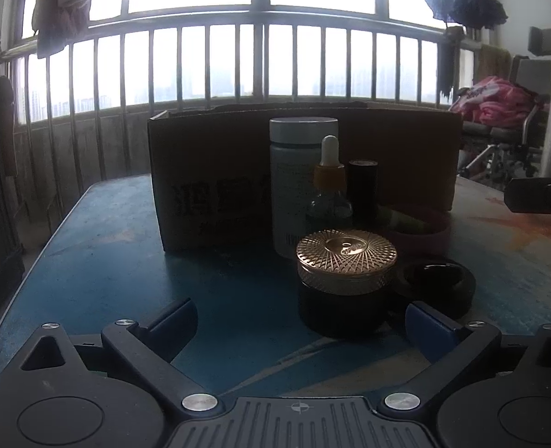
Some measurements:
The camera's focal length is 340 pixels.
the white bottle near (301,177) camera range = 24.1 cm
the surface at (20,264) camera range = 102.8 cm
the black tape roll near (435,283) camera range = 18.9 cm
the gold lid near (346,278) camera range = 17.0 cm
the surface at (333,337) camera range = 18.4 cm
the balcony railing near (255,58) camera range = 151.9 cm
